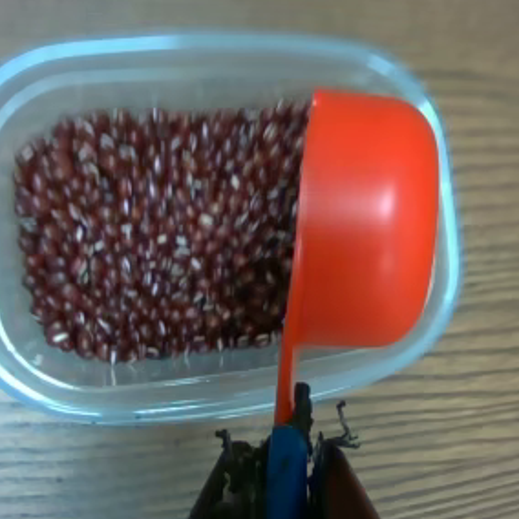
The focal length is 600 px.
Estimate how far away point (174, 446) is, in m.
0.245
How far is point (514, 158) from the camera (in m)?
0.303
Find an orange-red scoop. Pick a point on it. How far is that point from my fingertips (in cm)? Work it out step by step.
Where the fingertips would meet: at (301, 476), depth ≈ 9.5 cm
Orange-red scoop: at (366, 223), depth ≈ 11.7 cm
Ahead = object depth - fingertip depth = 11.7 - 9.5 = 2.2 cm
Right of the fingertips ≈ 1.3 cm
Down from the fingertips ≈ -4.2 cm
Total distance = √(ahead² + right² + down²) = √(2.2² + 1.3² + (-4.2)²) = 4.9 cm
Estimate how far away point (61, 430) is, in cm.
23.4
